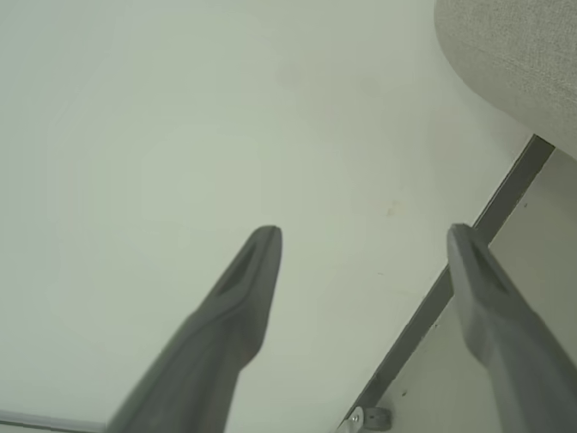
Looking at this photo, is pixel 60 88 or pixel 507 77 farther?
pixel 60 88

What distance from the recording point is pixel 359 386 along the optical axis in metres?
0.91

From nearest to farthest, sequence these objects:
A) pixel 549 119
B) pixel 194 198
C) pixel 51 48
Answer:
pixel 549 119, pixel 51 48, pixel 194 198

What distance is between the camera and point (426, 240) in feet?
2.31

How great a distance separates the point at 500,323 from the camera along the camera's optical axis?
6.8 centimetres

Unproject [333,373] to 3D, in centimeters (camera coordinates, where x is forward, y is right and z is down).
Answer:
(87.9, 9.4, 32.8)

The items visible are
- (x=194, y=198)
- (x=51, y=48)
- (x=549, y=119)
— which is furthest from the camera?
(x=194, y=198)

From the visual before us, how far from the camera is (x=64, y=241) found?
68.9 centimetres

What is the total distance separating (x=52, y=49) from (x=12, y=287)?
0.39m

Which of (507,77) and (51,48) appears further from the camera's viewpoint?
(51,48)

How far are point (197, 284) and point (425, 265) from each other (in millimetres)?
391

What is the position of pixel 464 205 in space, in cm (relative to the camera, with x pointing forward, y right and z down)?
(66.7, 29.3, -2.0)

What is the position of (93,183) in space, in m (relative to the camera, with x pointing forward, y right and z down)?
(0.635, -0.258, -0.045)

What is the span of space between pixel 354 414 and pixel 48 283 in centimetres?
61.9

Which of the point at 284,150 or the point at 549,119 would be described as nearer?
the point at 549,119

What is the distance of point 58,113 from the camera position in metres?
0.58

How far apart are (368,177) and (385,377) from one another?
49.0cm

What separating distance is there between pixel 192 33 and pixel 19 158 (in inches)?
11.15

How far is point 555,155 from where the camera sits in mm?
605

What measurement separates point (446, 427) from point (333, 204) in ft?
1.42

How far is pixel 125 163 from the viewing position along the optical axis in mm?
619

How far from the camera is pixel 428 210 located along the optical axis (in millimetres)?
669

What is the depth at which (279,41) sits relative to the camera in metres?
0.53
